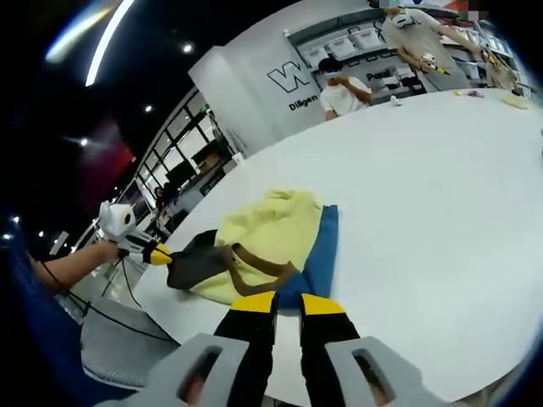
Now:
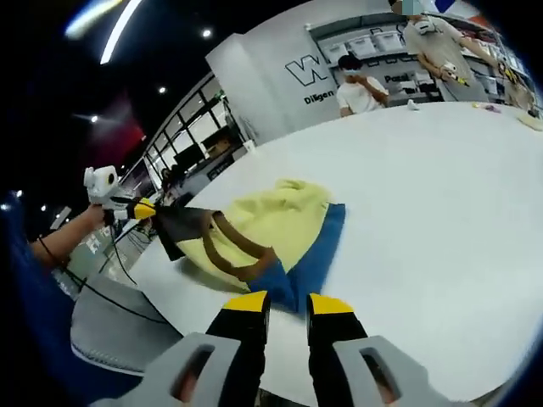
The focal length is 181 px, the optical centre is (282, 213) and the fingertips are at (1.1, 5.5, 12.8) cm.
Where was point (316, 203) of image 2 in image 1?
[307, 210]
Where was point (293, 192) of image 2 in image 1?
[281, 202]
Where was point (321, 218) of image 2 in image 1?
[316, 221]
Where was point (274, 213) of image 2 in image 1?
[267, 223]
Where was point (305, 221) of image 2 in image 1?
[300, 227]
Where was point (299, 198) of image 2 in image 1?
[288, 208]
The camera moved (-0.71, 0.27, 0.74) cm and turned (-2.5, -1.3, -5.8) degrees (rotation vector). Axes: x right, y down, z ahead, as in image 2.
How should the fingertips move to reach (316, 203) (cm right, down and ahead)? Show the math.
Match in image 1: (307, 210)
Lens distortion: small
Corrected for the turn = (307, 210) rotated by (2.5, 1.3, 5.8) degrees = (312, 205)
Parallax in x = 312 - 316 = -4 px, too small to triangulate
Depth ~ 31.8 cm
Right of the camera ~ 6.2 cm
Down from the camera ~ -1.8 cm
From the fingertips = (right, down, depth) - fingertips = (6.2, -1.8, 31.8) - (1.1, 5.5, 12.8) = (5.1, -7.3, 19.0) cm
Between the fingers? no
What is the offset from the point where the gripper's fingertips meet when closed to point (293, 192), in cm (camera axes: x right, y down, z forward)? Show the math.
Match in image 1: (281, 202)
Lens distortion: small
Corrected for the turn = (281, 202) rotated by (2.5, 1.3, 5.8) degrees = (287, 194)
Parallax in x = 287 - 293 = -6 px, too small to triangulate
Depth ~ 37.0 cm
Right of the camera ~ 2.2 cm
Down from the camera ~ -4.5 cm
From the fingertips = (right, down, depth) - fingertips = (2.2, -4.5, 37.0) - (1.1, 5.5, 12.8) = (1.1, -10.0, 24.2) cm
Between the fingers? no
